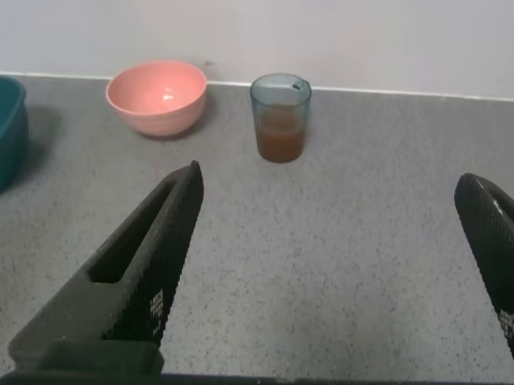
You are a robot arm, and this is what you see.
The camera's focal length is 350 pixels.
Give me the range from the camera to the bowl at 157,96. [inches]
22.7 inches.

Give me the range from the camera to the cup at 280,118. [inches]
18.2 inches.

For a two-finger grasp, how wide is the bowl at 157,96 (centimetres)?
14.6 centimetres.

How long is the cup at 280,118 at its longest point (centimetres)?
13.1 centimetres.

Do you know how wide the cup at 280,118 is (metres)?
0.075 metres.

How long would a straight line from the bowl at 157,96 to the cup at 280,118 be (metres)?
0.247 metres.

